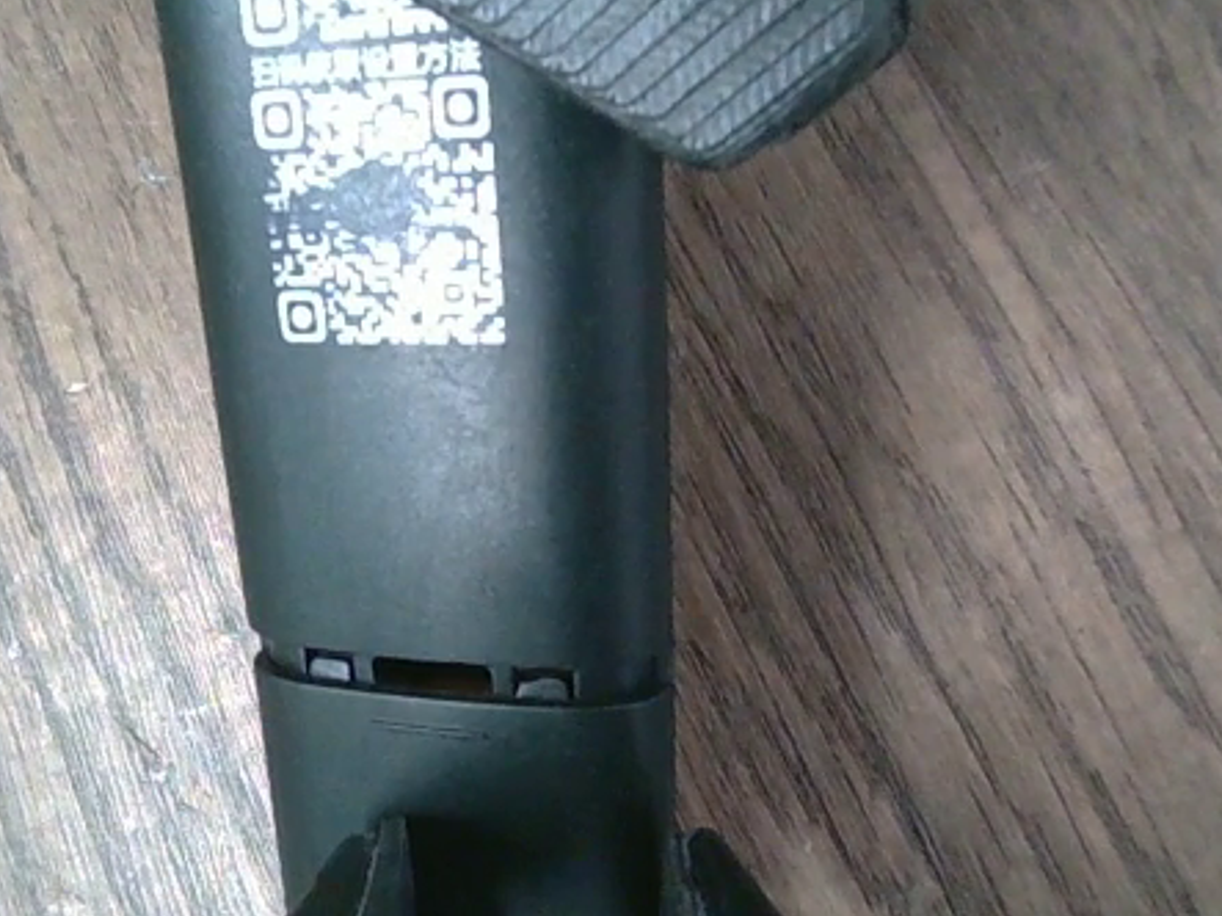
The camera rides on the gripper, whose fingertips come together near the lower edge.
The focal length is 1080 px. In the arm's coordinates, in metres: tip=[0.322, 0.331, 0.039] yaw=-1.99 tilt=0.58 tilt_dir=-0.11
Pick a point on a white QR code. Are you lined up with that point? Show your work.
White QR code: pixel (371, 100)
Where the gripper would land: (583, 896)
Gap right in the image ~ -0.010 m
Gap up in the image ~ 0.060 m
Image right, in the arm's axes = (cos(yaw), sin(yaw)) = (cos(-1.99), sin(-1.99)) = (-0.407, -0.913)
Image up, in the arm's axes = (-sin(yaw), cos(yaw)) = (0.913, -0.407)
Move = gap right * image right + gap up * image up = -0.010 * (-0.407, -0.913) + 0.060 * (0.913, -0.407) = (0.059, -0.015) m
Target = tip + move = (0.322, 0.331) + (0.059, -0.015) = (0.381, 0.316) m
Distance to move = sqrt(0.059**2 + (-0.015)**2) = 0.061 m
Lined up (within 0.02 m)? 0.061 >= 0.02, so no
